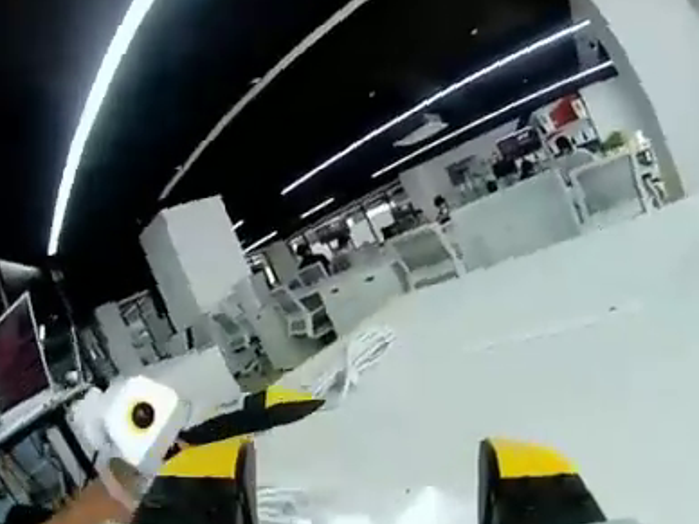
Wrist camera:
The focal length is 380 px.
Tell me the distance from the camera to point x=440, y=126. A rough figure will do.
Answer:
It's 15 feet away.
Tell me the distance from the camera to point x=379, y=157. A rough figure will do.
Answer:
It's 15 feet away.
Tell me the distance from the camera to point x=65, y=137. A rough figure will do.
Answer:
It's 8 feet away.
Tell me the distance from the camera to point x=471, y=150. A rough figure will do.
Answer:
It's 14 feet away.
Tell me the distance from the camera to point x=74, y=96. A rough figure will do.
Answer:
It's 7 feet away.
